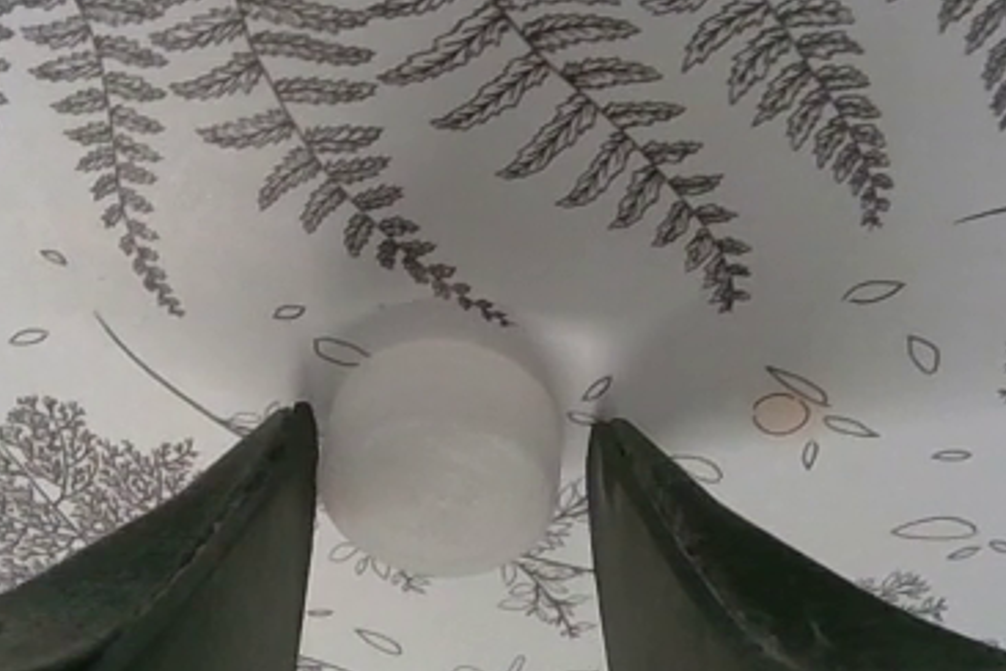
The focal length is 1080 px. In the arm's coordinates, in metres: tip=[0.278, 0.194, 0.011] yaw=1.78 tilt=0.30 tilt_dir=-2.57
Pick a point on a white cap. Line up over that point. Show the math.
White cap: at (441, 446)
Going straight down, the gripper lands at: (449, 437)
Gap right in the image ≈ 0.000 m
Gap up in the image ≈ 0.006 m
Image right, in the arm's axes = (cos(yaw), sin(yaw)) = (cos(1.78), sin(1.78)) = (-0.208, 0.978)
Image up, in the arm's axes = (-sin(yaw), cos(yaw)) = (-0.978, -0.208)
Move = gap right · image right + gap up · image up = 0.000 · (-0.208, 0.978) + 0.006 · (-0.978, -0.208) = (-0.006, -0.001) m
New position = tip + move = (0.278, 0.194) + (-0.006, -0.001) = (0.272, 0.193) m
Length of the move = √((-0.006)² + (-0.001)²) = 0.006 m
Lined up to begin with (within 0.02 m)? 0.006 < 0.02, so yes
